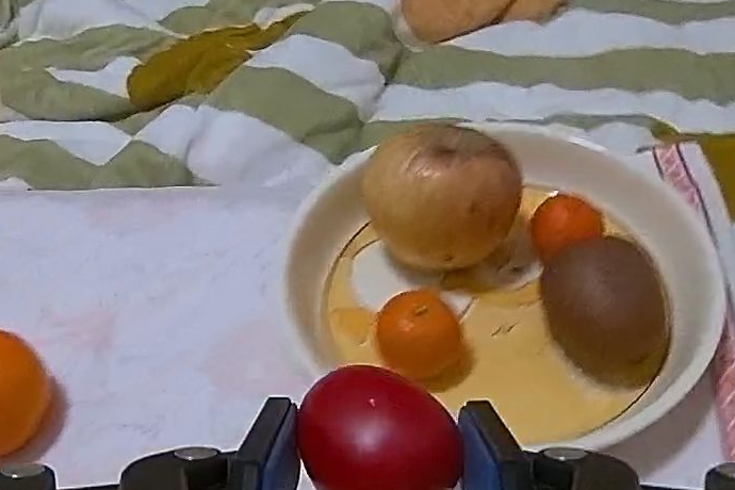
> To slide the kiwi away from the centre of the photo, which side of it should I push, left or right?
left
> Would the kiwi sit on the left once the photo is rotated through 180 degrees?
yes
